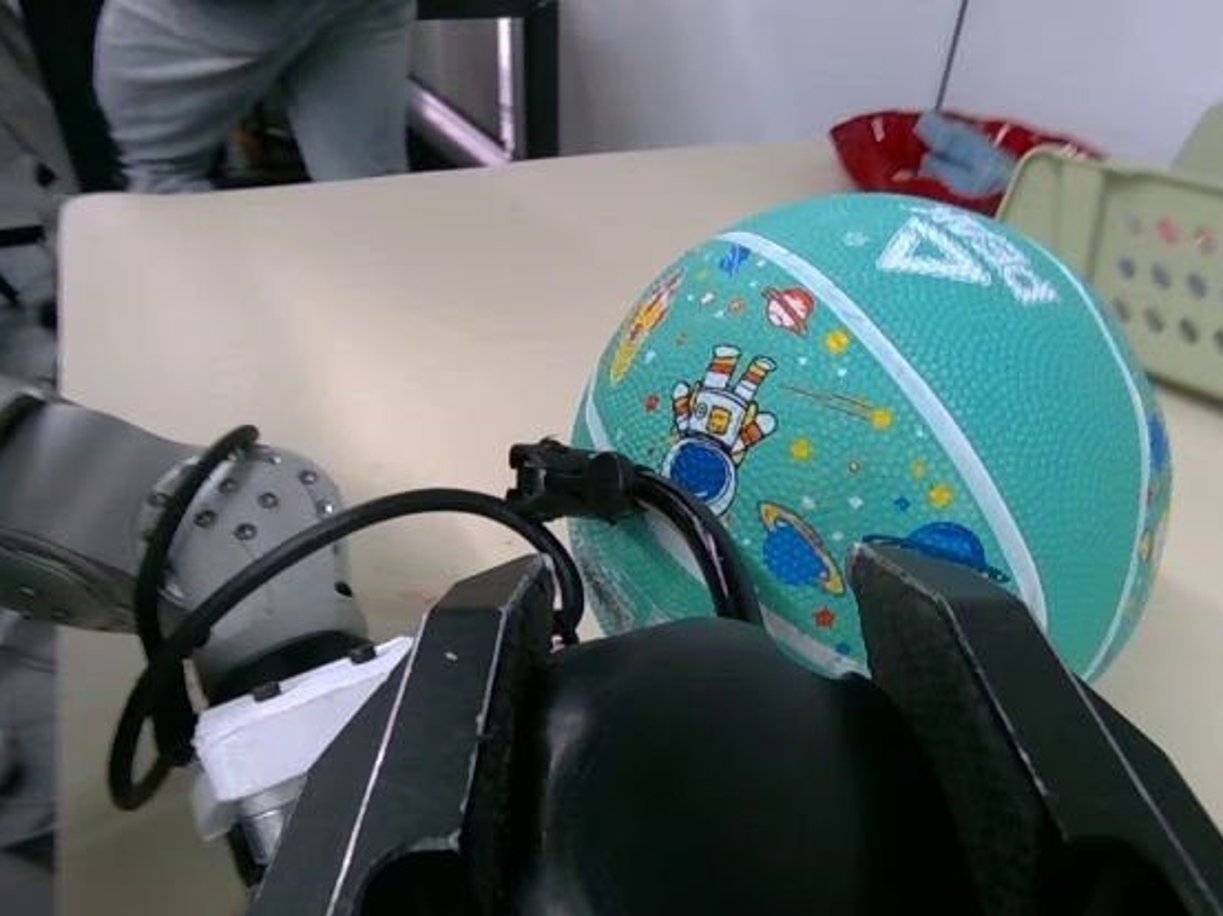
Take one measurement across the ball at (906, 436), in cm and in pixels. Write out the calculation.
Real span: about 14.5 cm
Endpoints: (706, 243), (1121, 644)
Apparent span = sqrt((1121 - 706)^2 + (644 - 243)^2) = 577 px
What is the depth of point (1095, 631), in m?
0.198
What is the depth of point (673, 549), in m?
0.193
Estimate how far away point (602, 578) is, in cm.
21.3
